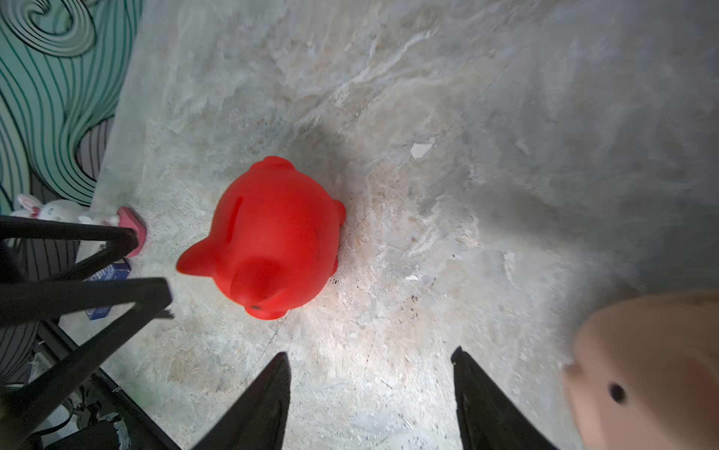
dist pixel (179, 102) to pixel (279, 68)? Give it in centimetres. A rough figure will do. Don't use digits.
nineteen centimetres
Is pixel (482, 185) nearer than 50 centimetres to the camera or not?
yes
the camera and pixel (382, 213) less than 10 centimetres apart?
no
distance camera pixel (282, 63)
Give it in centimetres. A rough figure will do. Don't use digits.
thirty-one centimetres
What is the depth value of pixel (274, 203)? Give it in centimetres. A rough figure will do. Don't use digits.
eighteen centimetres
